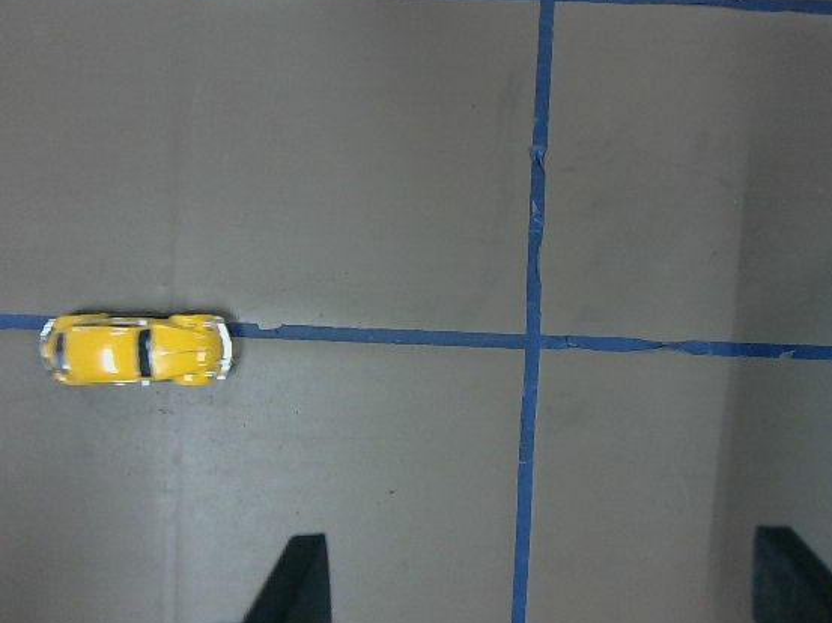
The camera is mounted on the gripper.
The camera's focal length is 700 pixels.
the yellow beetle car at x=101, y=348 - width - 1.7 in
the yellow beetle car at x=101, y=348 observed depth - 17.9 in
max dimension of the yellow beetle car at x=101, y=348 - 5.1 in
